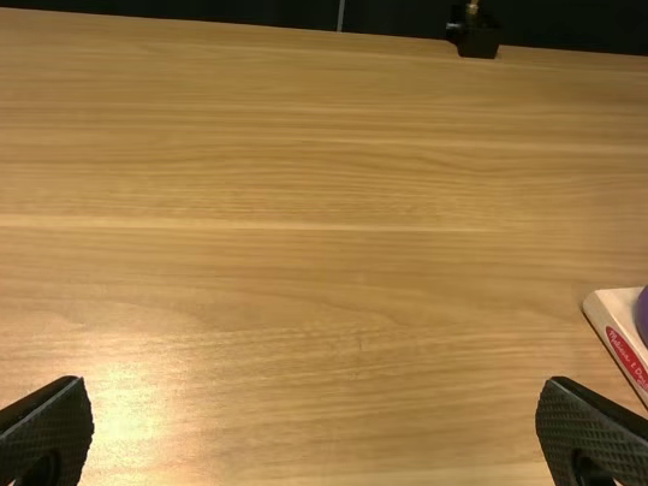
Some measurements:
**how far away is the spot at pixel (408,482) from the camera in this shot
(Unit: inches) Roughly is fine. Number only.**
8

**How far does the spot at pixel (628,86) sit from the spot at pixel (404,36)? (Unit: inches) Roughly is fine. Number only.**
11

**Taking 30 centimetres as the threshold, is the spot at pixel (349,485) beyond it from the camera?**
no

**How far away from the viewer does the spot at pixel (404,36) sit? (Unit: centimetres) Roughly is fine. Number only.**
59

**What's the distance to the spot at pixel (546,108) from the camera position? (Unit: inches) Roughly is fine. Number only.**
19

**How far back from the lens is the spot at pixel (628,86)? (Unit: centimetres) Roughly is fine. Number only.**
56

